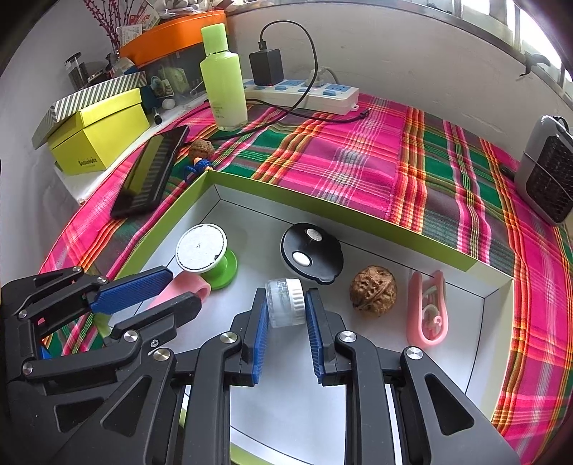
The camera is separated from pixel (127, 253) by 171 millimetres.
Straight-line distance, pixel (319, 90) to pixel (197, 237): 283 millimetres.
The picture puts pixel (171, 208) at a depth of 143 millimetres.
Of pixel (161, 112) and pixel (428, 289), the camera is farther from pixel (161, 112).
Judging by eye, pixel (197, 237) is 127 millimetres from the camera.
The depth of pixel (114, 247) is 177 millimetres.
